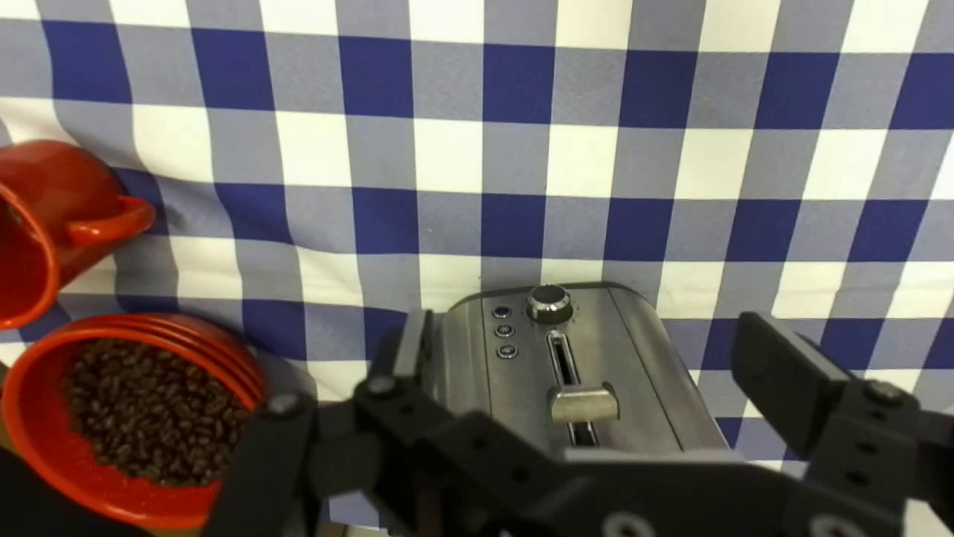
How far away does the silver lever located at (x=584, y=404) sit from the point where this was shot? Roughly 247 mm.
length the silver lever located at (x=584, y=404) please Roughly 30 mm.
